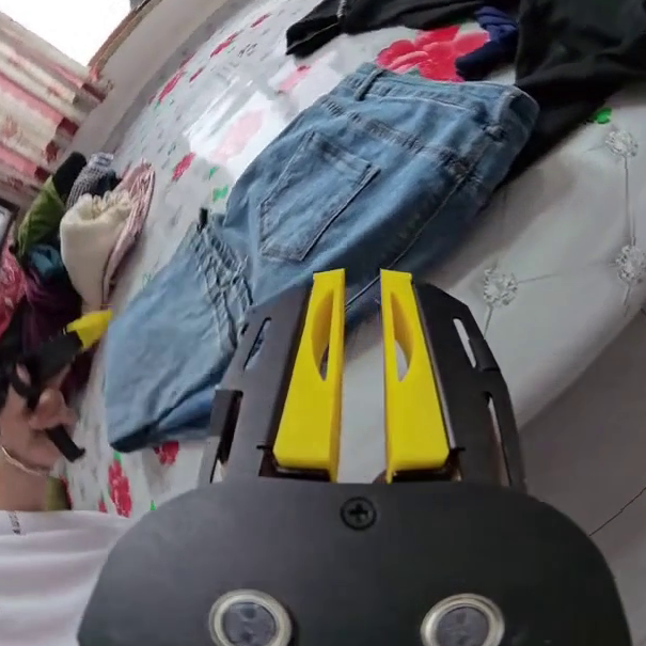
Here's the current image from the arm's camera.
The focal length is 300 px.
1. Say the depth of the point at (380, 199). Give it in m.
Roughly 0.291 meters.
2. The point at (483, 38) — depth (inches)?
About 11.9 inches.
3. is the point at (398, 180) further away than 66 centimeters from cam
No.
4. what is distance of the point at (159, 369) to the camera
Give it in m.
The depth is 0.479 meters.
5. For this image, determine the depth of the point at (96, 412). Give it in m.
Looks like 0.728 meters.
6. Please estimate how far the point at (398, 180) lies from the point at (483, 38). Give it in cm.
The distance is about 36.4 centimeters.
